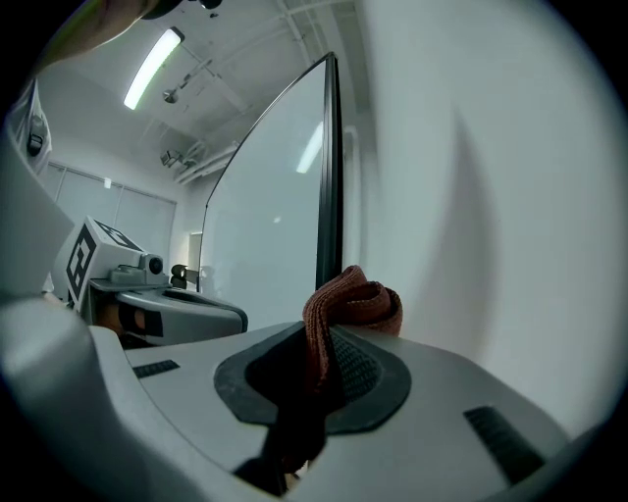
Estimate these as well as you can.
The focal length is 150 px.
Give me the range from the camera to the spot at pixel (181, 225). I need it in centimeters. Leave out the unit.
256.7
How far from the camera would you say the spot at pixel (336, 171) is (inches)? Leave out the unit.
5.4
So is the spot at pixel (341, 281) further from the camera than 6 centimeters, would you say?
Yep
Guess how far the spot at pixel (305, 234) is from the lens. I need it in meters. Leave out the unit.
0.160
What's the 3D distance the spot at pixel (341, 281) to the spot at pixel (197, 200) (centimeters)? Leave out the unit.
369.7
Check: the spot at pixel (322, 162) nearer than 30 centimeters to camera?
Yep
